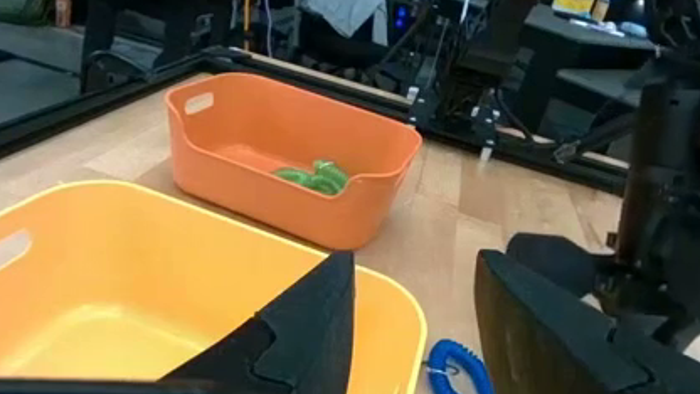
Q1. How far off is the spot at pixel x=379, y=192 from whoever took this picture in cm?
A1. Approximately 42.5 cm.

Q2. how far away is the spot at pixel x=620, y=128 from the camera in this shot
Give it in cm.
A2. 69.4 cm, roughly.

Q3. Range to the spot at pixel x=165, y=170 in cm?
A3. Its depth is about 50.8 cm.

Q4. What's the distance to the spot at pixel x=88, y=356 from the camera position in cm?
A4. Maybe 28.9 cm.

